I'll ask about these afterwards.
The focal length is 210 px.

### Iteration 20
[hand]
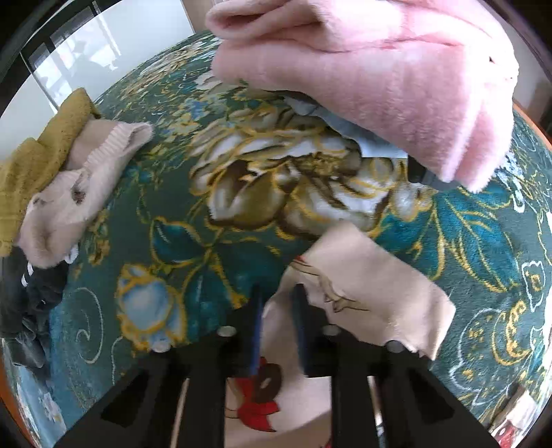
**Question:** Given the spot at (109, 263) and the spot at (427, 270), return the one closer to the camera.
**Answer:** spot at (427, 270)

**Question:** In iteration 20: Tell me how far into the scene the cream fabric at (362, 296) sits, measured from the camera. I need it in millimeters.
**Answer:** 107


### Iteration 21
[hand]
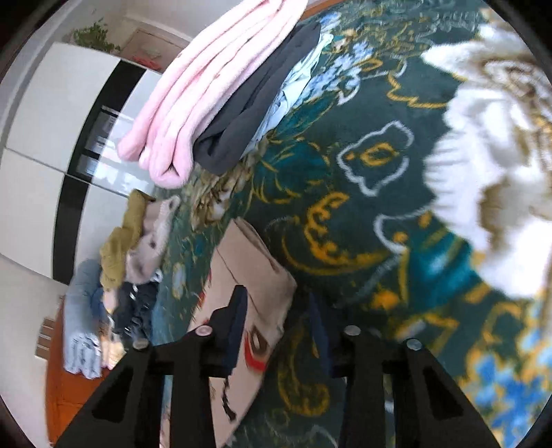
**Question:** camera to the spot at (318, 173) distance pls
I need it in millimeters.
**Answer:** 152

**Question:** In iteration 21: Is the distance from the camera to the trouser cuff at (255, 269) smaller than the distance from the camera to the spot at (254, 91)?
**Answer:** Yes.


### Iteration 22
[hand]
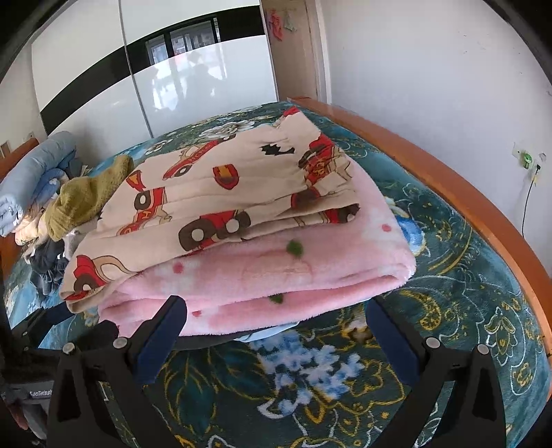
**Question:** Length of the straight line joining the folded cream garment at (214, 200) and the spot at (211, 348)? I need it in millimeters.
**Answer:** 165

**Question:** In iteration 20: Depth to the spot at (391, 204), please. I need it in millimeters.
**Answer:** 133

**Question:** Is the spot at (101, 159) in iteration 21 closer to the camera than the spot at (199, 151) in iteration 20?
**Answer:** No.

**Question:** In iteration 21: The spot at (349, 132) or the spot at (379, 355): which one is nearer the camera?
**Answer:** spot at (379, 355)

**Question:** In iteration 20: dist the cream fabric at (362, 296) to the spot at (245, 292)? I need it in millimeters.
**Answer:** 71

